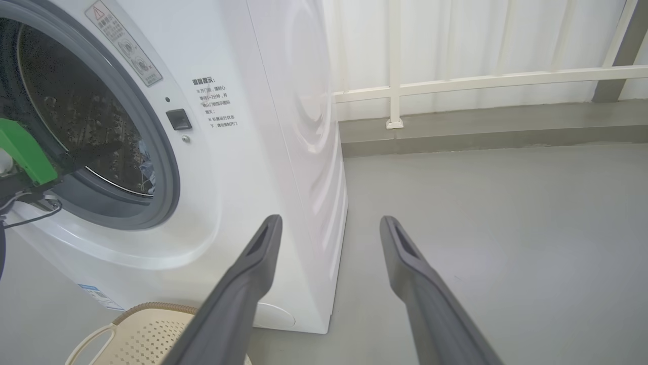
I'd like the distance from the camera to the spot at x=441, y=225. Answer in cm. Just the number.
71.3
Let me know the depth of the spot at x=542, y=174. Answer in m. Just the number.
0.820
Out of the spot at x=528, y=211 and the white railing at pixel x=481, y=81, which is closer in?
spot at x=528, y=211
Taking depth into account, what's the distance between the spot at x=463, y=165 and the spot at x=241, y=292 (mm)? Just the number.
1044
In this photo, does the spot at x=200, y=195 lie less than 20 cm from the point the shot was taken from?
no
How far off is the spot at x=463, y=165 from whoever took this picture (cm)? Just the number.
93.8
